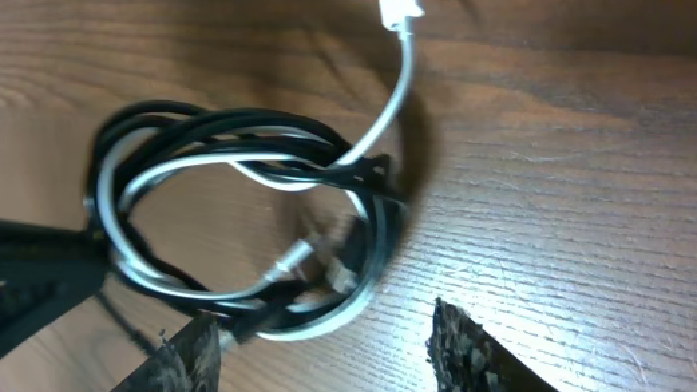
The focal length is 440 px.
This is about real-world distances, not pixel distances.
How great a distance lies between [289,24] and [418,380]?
7.39 inches

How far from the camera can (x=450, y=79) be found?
180mm

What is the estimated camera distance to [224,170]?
10.09 inches

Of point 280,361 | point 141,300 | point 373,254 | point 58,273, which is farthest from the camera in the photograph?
point 141,300

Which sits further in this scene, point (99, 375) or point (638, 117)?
point (99, 375)

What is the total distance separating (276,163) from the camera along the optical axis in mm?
164

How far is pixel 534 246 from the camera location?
0.173 m

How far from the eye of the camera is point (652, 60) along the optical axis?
147 mm

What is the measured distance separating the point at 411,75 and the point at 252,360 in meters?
0.194

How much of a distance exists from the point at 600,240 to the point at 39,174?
44.7cm

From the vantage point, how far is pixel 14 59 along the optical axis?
0.384m

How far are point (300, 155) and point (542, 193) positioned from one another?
0.092 meters

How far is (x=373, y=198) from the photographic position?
17.8 centimetres

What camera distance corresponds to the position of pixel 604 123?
6.14 inches

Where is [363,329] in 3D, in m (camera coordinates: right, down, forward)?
(0.007, 0.068, 0.220)

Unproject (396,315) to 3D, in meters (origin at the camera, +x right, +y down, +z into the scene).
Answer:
(0.023, 0.057, 0.209)

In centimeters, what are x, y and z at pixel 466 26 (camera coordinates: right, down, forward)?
(4.6, -6.7, 17.4)

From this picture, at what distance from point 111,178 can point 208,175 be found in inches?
4.51

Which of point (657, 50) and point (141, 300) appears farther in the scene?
point (141, 300)

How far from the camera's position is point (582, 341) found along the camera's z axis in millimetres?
169

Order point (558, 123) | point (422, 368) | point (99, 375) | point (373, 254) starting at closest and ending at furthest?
1. point (422, 368)
2. point (558, 123)
3. point (373, 254)
4. point (99, 375)

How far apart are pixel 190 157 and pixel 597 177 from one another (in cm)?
14.4

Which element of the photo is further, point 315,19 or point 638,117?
point 315,19
